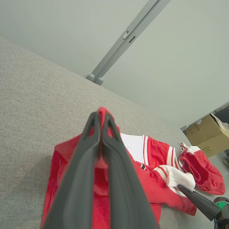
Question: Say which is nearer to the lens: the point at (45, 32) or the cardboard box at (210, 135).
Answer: The point at (45, 32)

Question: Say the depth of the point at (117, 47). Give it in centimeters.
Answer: 66.3 cm

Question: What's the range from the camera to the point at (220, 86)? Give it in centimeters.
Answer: 98.7 cm

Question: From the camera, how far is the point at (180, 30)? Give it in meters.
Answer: 0.672 m

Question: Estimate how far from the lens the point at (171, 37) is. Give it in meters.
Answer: 0.690 m

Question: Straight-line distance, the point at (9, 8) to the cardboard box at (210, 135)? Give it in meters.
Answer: 1.348 m

